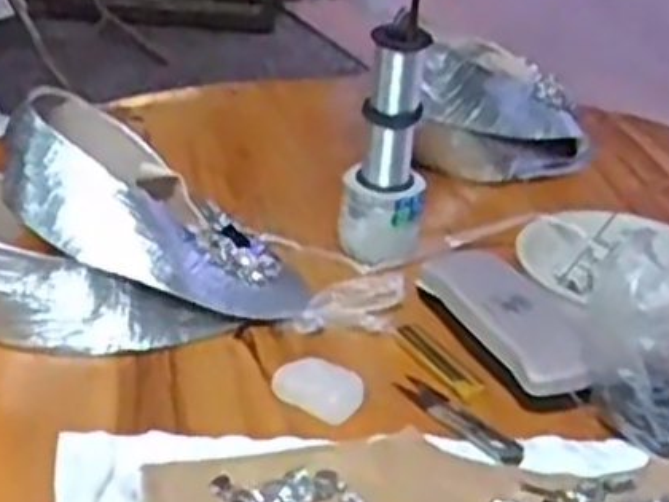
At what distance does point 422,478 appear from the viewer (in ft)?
1.999

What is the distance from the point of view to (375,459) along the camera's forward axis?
24.14 inches

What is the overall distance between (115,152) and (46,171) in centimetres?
7.4

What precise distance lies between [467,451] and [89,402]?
0.741 feet

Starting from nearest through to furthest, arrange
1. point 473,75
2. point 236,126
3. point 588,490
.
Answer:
point 588,490, point 473,75, point 236,126

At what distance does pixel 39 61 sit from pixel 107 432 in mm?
1939

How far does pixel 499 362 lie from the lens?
2.318 ft

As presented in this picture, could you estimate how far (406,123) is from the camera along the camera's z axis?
0.790 meters

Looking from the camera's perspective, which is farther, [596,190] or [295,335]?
[596,190]

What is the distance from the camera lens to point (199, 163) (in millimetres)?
968

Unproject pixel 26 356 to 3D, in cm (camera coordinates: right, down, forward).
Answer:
(-19.2, 6.5, 68.2)

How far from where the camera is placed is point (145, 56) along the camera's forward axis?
112.44 inches

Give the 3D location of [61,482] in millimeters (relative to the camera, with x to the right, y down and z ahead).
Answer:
(-146, 124, 585)

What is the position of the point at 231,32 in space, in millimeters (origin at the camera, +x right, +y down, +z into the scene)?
(-270, -574, 2903)

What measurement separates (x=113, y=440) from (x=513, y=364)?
0.828 ft

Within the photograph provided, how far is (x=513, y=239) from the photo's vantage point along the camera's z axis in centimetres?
83.9

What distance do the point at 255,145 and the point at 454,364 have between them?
0.352m

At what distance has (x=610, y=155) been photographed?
1058mm

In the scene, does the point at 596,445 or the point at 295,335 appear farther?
the point at 295,335

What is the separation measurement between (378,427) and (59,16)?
239.9 cm

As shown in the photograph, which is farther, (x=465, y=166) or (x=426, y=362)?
(x=465, y=166)

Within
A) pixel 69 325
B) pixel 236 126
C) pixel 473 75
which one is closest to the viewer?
pixel 69 325

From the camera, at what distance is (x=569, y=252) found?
832 mm
